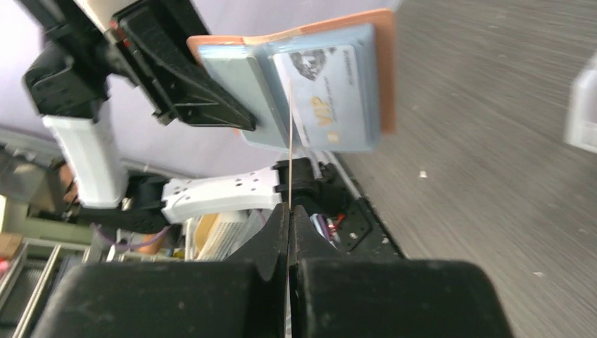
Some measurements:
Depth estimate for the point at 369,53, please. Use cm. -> 18.0 centimeters
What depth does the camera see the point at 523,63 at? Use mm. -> 375 millimeters
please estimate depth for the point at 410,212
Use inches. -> 18.1 inches
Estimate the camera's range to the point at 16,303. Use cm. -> 311.4 centimeters
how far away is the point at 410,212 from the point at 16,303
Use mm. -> 4241 millimeters
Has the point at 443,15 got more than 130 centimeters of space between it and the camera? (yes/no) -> No
